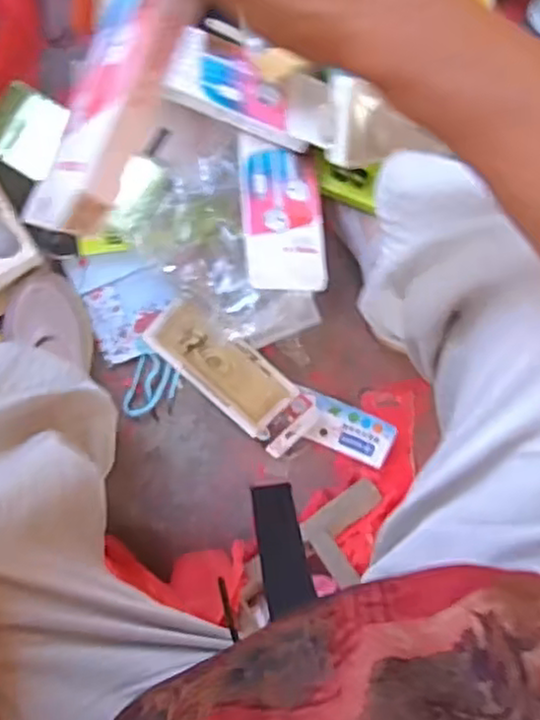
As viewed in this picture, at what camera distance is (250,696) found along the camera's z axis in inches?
10.33

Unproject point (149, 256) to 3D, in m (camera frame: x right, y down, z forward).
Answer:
(-0.125, -0.105, 0.699)

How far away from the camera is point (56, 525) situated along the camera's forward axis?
409 millimetres

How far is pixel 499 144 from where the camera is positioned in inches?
11.47

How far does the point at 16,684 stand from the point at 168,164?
21.29 inches

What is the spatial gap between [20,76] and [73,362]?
310 mm

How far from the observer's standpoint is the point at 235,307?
2.351 ft

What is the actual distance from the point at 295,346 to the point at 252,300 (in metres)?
0.09

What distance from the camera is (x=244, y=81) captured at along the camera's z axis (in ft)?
2.23

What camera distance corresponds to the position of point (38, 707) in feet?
1.06

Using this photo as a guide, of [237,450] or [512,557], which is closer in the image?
[512,557]

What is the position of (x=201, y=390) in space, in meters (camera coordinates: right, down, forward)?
(-0.079, 0.035, 0.768)

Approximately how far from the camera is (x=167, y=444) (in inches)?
31.09

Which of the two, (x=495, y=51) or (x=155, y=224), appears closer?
(x=495, y=51)

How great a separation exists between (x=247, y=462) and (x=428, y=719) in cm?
57.2

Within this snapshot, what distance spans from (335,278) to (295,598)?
43.1 centimetres

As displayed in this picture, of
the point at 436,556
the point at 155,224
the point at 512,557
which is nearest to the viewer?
the point at 512,557

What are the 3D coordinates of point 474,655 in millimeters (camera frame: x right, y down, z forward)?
(73, 107, 251)

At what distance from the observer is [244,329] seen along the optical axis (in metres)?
0.71

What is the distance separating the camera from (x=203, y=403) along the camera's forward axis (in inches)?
30.69

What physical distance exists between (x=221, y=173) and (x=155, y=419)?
28.1 cm

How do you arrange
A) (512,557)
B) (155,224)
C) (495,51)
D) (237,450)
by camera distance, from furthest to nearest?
1. (237,450)
2. (155,224)
3. (512,557)
4. (495,51)

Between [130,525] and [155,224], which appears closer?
[155,224]
